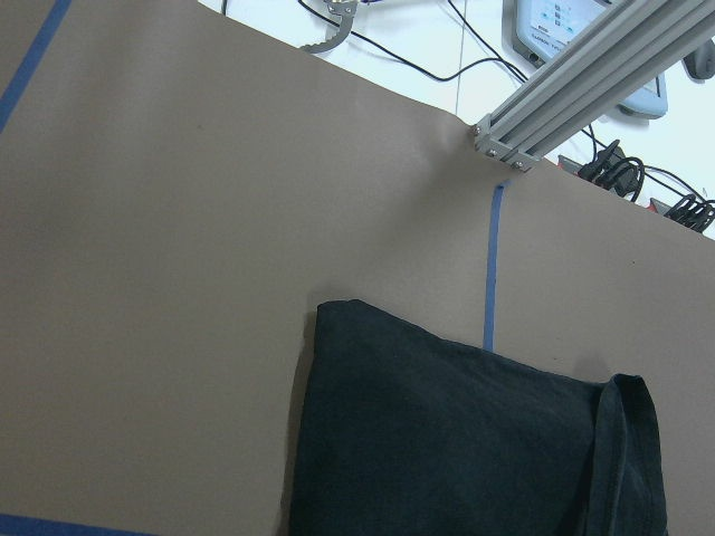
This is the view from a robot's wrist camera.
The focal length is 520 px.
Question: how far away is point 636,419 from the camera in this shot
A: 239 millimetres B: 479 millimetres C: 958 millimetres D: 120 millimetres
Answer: B

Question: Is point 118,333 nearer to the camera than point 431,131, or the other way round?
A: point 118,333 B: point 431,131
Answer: A

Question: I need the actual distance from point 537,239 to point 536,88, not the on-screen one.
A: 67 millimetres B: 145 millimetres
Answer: B

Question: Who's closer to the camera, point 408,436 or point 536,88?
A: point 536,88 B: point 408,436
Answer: B

